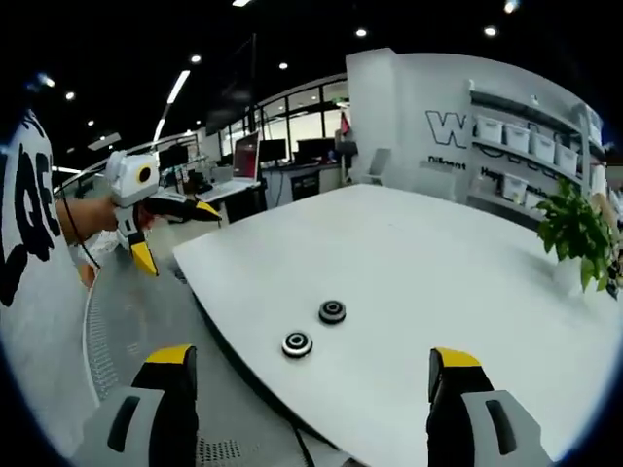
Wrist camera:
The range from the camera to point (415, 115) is 1936 millimeters.
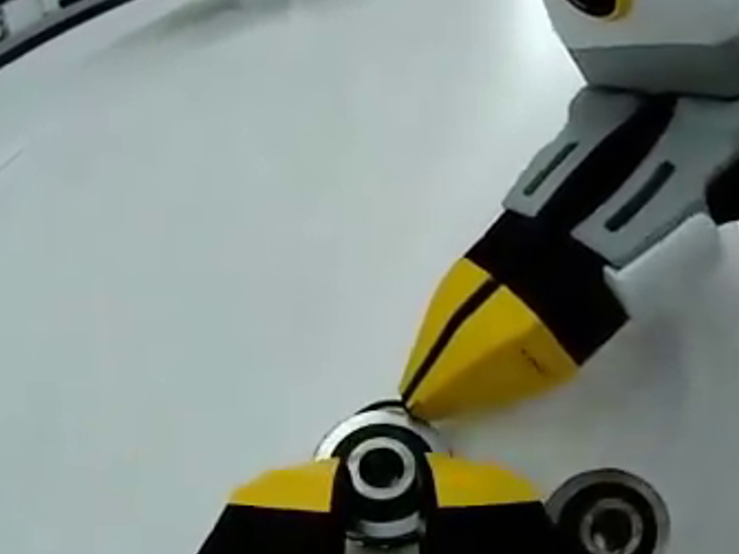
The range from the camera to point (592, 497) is 112 millimeters.
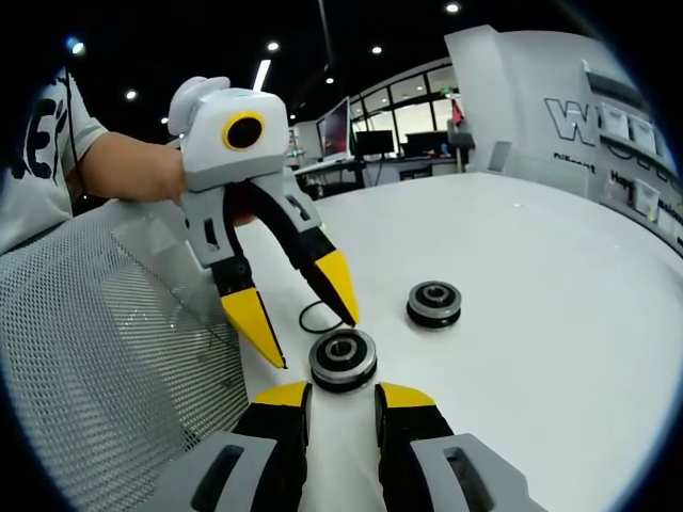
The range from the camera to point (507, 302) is 161 millimeters.
